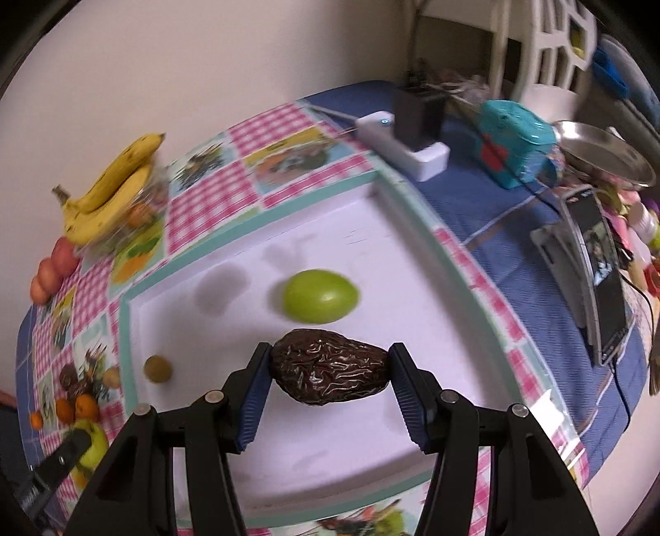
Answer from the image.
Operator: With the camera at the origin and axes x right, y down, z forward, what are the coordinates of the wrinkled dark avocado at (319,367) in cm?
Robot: (-0.4, 3.5, 10.1)
